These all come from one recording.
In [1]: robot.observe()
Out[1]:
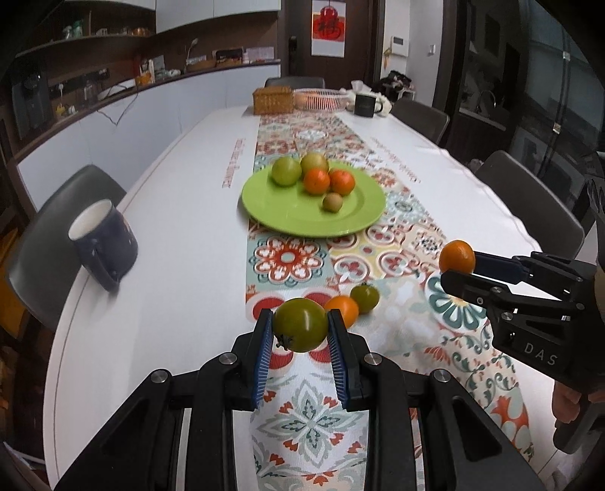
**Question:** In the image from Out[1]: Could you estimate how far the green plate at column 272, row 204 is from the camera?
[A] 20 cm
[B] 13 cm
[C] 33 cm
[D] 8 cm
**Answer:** C

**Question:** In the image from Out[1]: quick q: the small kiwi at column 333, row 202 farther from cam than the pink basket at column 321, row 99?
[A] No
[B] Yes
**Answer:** A

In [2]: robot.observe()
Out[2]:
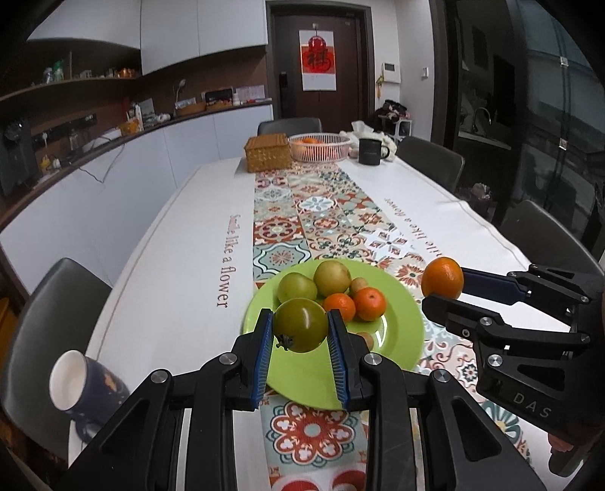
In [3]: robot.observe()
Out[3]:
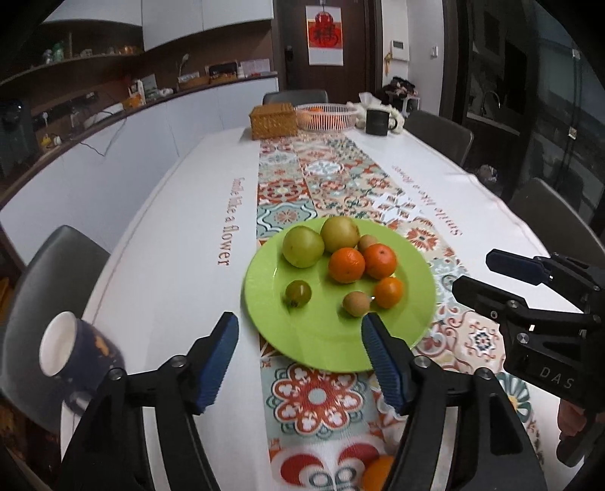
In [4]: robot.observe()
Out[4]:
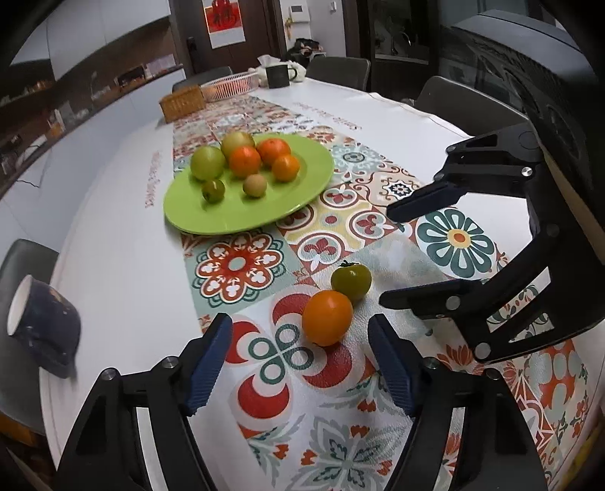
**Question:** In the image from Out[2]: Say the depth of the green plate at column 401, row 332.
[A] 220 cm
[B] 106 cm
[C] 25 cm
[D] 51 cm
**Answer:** C

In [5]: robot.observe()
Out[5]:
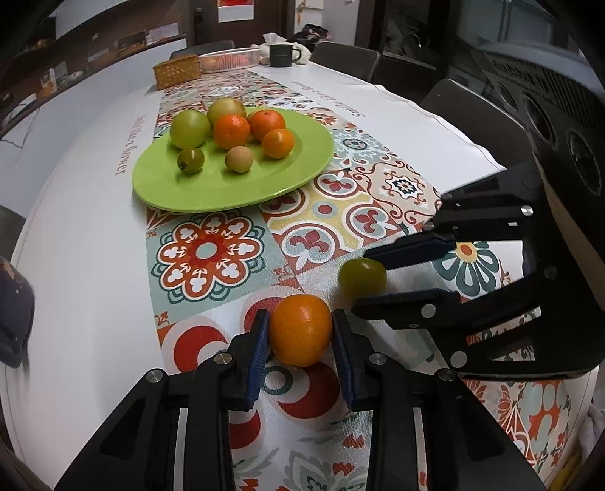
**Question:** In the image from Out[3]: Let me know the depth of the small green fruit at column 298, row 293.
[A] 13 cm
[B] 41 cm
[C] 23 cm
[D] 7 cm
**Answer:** C

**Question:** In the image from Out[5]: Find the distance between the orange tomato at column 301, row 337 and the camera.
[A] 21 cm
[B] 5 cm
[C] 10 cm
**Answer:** C

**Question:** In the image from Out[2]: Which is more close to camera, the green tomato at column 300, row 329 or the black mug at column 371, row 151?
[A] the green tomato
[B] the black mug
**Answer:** A

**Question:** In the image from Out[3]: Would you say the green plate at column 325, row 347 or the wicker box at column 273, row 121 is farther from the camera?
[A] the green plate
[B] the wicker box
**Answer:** B

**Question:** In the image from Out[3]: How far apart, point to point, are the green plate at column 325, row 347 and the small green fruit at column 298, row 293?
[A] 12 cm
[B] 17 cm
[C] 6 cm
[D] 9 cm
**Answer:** C

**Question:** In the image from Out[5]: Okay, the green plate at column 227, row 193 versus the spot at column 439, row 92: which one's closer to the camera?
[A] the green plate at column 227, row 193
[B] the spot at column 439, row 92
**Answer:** A

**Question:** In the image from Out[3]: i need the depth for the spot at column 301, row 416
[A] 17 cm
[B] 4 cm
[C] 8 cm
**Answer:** A

